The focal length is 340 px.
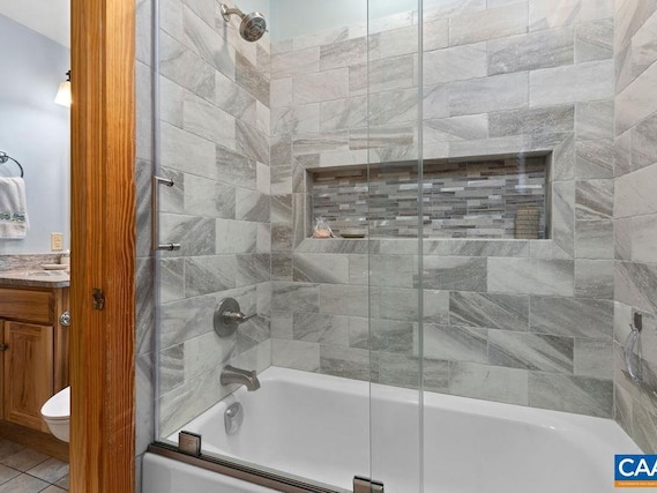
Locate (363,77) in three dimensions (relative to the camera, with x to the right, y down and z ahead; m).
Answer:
(0.17, -0.83, 1.70)

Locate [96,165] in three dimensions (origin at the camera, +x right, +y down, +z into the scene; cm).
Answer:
(-68, -24, 100)

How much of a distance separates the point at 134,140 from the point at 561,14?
1.71 metres

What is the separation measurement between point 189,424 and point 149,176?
0.91m

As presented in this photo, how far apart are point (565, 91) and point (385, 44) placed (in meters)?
0.79

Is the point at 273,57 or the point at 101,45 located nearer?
the point at 101,45

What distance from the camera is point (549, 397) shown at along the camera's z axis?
1.45 m

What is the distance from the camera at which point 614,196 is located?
1.36m

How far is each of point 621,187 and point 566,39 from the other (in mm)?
642

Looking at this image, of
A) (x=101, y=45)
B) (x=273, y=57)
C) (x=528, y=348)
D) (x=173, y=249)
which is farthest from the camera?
(x=273, y=57)

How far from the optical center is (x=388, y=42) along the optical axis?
1223 millimetres

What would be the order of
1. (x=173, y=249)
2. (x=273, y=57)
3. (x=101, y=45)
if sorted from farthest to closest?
(x=273, y=57) > (x=173, y=249) > (x=101, y=45)

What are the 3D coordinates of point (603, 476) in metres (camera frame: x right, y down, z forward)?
(0.89, 0.75, 1.13)

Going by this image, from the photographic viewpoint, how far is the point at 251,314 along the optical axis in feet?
5.63

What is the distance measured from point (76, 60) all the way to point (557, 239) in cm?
182

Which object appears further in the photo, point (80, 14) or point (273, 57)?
point (273, 57)

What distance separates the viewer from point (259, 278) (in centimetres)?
178

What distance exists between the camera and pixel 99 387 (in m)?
1.00

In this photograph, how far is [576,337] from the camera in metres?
1.42

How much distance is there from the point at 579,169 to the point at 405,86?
2.71 feet

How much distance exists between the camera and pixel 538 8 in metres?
1.44

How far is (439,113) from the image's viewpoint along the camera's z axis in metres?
1.58

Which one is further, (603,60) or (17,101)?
(17,101)
